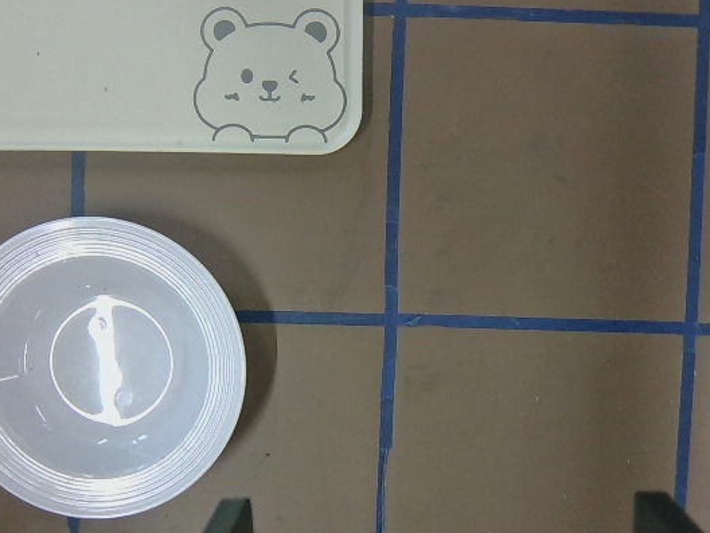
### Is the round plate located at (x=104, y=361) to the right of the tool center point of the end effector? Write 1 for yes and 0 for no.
0

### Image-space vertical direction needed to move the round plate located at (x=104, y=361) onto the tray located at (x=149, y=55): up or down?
Up.

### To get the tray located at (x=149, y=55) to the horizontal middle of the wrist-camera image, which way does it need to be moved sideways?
Right.

